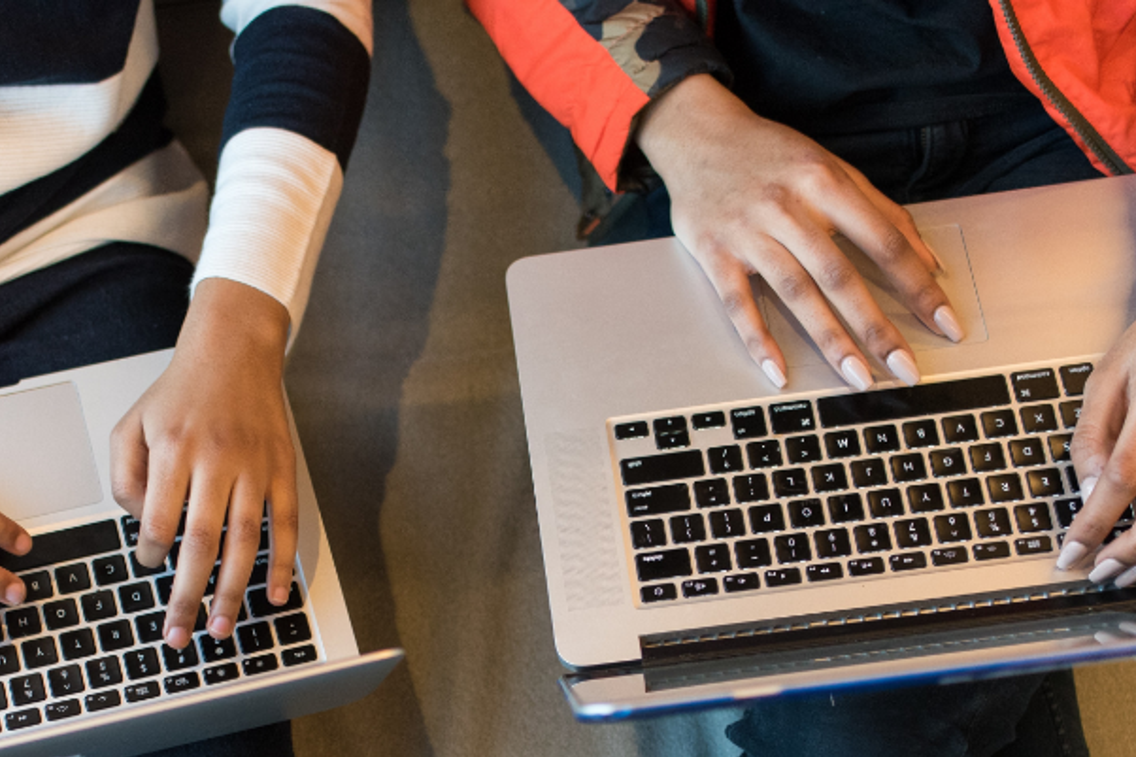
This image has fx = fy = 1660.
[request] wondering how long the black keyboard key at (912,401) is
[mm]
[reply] 92 millimetres.
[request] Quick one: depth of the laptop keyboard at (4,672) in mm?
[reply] 787 millimetres.
